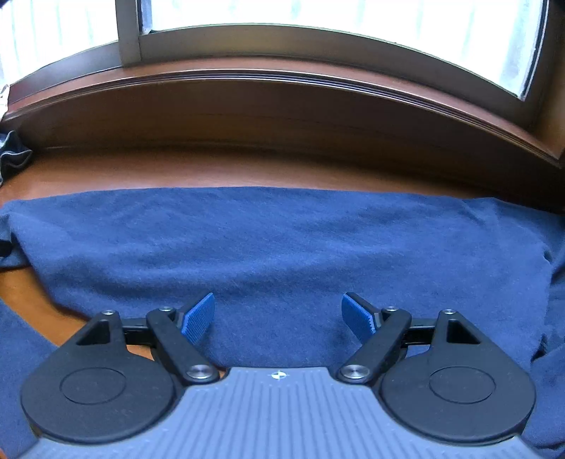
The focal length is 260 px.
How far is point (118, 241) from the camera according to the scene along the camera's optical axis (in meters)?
0.204

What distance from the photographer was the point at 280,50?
296 millimetres

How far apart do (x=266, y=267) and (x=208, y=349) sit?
7.3cm

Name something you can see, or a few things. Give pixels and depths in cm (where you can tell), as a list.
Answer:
- window sill [283,81]
- navy trousers [283,247]: 20.6 cm
- whole table [212,170]: 26.8 cm

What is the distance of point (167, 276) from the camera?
180 mm

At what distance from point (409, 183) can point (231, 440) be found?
1.007 ft

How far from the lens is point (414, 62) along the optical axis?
272 mm

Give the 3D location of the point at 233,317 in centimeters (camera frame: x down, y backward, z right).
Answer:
(5.3, -16.4, -2.7)

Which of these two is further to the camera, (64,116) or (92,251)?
(64,116)

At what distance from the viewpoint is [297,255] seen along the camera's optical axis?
0.201 m

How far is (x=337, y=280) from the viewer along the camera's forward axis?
187 millimetres

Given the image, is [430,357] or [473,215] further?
[473,215]

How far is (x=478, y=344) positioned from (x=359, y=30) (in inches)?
16.10

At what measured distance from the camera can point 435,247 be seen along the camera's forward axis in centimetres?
21.4

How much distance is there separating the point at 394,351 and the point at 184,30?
43.1cm

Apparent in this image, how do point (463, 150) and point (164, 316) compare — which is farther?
point (463, 150)

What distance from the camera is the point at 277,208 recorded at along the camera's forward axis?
23.4 centimetres

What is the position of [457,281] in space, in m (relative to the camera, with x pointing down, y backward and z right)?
(0.040, -0.190, 0.161)
